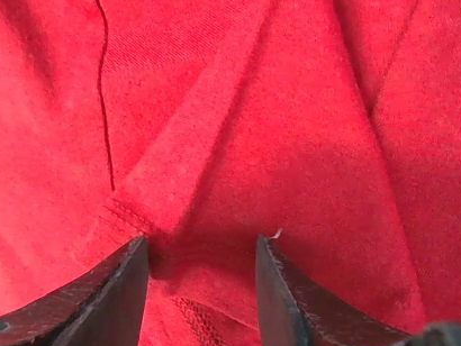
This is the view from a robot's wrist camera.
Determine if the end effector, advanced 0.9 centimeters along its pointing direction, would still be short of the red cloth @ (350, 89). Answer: Yes
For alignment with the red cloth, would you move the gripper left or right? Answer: right
